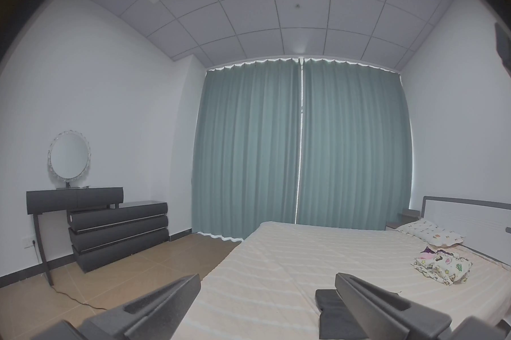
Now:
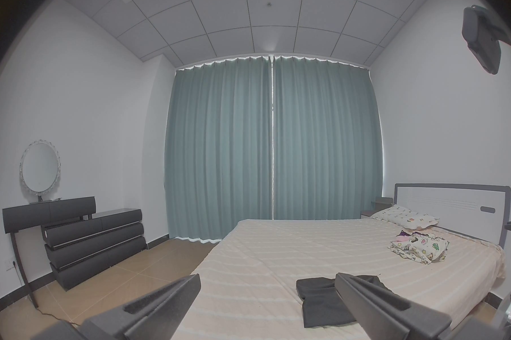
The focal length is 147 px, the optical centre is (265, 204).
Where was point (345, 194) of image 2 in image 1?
[372, 203]
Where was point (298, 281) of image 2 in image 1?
[317, 291]
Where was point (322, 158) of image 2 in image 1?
[350, 165]
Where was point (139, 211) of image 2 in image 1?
[165, 204]
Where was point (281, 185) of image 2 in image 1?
[306, 190]
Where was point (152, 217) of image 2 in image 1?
[177, 211]
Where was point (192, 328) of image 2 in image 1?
[208, 326]
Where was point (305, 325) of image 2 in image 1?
[320, 337]
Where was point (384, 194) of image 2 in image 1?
[411, 207]
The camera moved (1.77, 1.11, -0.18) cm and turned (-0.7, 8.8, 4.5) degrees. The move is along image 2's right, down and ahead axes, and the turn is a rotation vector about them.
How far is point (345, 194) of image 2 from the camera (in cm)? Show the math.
Same point in image 1: (372, 203)
Lens distortion: too large to triangulate
Depth by eye ≈ 193.6 cm
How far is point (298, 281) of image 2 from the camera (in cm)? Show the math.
Same point in image 1: (317, 291)
Lens distortion: too large to triangulate
Depth by eye ≈ 50.0 cm
